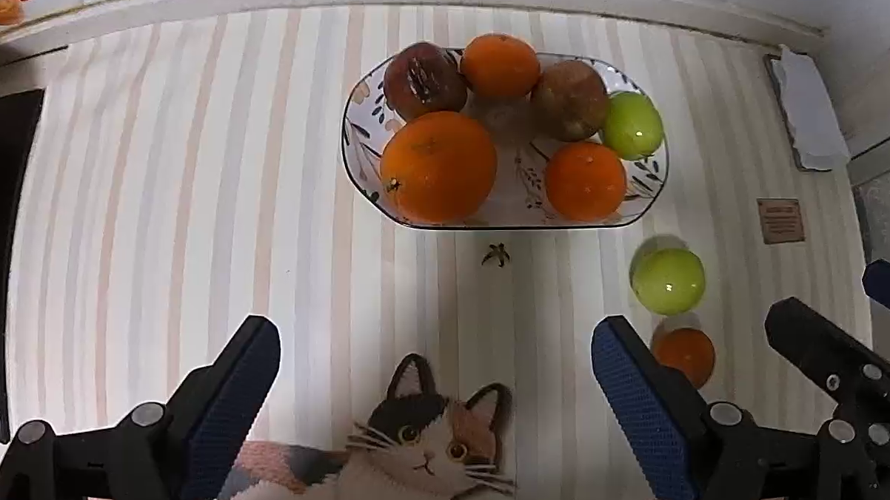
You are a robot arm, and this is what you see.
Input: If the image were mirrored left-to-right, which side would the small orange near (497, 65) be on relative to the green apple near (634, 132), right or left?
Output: right
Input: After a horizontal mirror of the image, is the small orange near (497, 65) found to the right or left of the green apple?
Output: right
